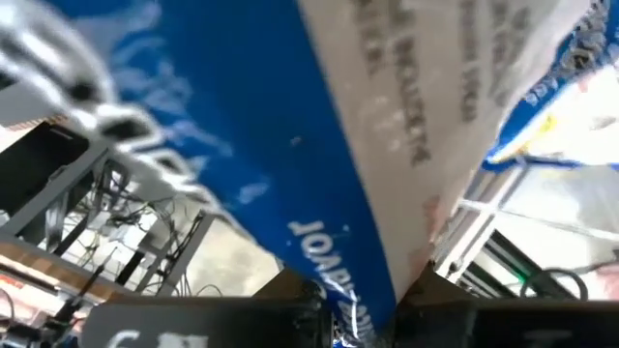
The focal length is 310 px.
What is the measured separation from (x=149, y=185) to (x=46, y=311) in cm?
72.0

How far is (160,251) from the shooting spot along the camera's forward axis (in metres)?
2.104

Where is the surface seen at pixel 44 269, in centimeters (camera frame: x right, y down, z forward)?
(-88.3, 30.3, 101.8)

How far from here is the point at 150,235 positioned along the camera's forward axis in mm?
2031

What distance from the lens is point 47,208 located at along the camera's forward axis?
115.7 centimetres

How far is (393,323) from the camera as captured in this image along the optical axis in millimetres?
62

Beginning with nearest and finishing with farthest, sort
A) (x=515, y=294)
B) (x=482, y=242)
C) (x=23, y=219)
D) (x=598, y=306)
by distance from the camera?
(x=598, y=306), (x=482, y=242), (x=515, y=294), (x=23, y=219)

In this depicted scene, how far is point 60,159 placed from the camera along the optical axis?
5.437 feet

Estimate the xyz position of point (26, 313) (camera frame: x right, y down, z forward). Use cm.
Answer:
(-96.9, 46.3, 105.2)

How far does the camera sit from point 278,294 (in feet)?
0.192

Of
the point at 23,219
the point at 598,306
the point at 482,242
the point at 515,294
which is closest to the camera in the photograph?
the point at 598,306

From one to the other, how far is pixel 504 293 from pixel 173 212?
1.720 metres

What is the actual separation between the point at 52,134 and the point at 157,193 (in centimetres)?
68.6

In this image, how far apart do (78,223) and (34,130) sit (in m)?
0.565

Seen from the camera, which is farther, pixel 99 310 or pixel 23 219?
pixel 23 219

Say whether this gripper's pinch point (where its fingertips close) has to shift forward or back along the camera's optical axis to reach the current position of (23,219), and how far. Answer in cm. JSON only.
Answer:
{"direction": "forward", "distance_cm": 95.0}

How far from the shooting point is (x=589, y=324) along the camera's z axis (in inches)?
1.39

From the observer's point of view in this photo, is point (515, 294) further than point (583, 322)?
Yes

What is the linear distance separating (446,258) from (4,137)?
269.2 centimetres

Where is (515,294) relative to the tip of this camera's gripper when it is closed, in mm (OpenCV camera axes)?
(248, 131, 286)

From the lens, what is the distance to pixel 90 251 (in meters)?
2.008

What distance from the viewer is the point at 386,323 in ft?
0.210

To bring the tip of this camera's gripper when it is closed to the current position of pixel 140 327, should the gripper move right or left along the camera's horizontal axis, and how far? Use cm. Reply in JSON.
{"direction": "left", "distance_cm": 3.0}

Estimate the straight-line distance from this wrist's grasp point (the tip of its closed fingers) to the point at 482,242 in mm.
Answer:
174

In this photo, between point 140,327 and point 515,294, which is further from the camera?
point 515,294

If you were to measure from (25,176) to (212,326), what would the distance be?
206.5cm

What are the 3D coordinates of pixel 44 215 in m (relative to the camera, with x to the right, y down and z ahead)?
(-1.006, 0.142, 1.159)
